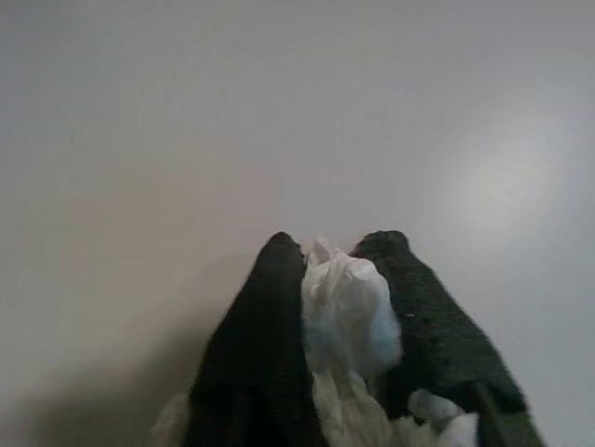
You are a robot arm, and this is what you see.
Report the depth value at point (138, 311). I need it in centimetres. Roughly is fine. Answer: 10 centimetres
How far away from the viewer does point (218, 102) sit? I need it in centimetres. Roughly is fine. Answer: 14 centimetres
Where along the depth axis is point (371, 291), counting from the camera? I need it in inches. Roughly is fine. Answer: 3 inches
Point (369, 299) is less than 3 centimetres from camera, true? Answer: Nope
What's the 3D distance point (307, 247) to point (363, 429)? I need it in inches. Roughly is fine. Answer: 2 inches
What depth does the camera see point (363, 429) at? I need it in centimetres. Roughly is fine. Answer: 6 centimetres
